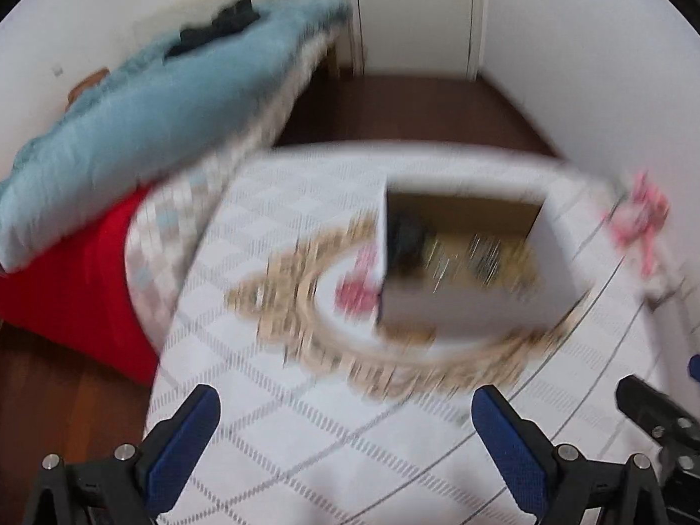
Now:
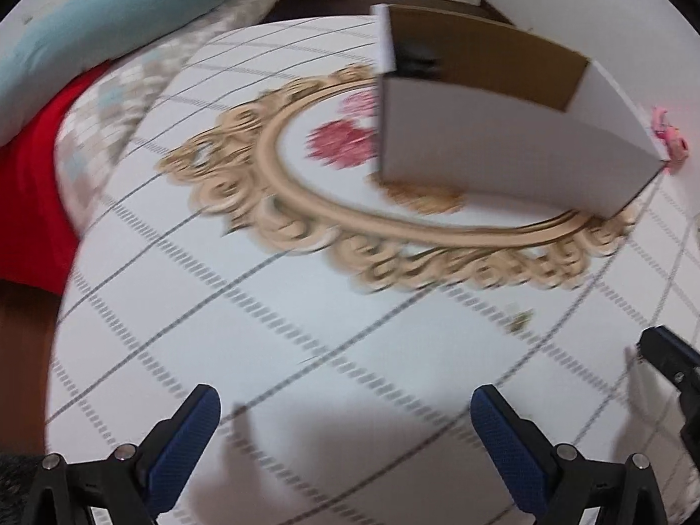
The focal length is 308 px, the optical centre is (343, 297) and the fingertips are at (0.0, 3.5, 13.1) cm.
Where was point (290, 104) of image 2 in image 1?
[320, 258]
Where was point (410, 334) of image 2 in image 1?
[397, 425]
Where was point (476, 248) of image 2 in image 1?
[442, 367]
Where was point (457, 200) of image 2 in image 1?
[432, 336]
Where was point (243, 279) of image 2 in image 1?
[293, 390]
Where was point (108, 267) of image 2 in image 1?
[191, 370]
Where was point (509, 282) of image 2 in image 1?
[463, 388]
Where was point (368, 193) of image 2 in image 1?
[373, 334]
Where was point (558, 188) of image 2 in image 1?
[504, 318]
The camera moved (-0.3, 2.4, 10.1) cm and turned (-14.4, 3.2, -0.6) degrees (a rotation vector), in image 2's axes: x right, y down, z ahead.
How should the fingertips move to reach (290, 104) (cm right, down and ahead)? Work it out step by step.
Same point in image 1: (320, 258)
Lens distortion: too large to triangulate
Depth by eye ≈ 19.5 cm
Right of the camera ≈ -4.0 cm
Down from the camera ≈ -14.4 cm
From the fingertips = (right, down, depth) − fingertips = (-4.0, -14.4, 19.5) − (0.0, 3.5, 13.1) = (-4.0, -17.9, 6.4) cm
Would the fingertips close on that exact spot? no
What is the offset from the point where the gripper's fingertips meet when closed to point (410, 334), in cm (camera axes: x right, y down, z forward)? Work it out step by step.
Same point in image 1: (397, 425)
Lens distortion: too large to triangulate
Depth by eye ≈ 13.7 cm
Right of the camera = (x − centre x) × depth ÷ focal length = (410 − 343) × 13.7 ÷ 308 = 3.0 cm
Down from the camera = (y − centre y) × depth ÷ focal length = (334 − 297) × 13.7 ÷ 308 = 1.6 cm
From the fingertips = (right, down, depth) − fingertips = (3.0, 1.6, 13.7) − (0.0, 3.5, 13.1) = (3.0, -1.9, 0.6) cm
Would the fingertips close on that exact spot? maybe
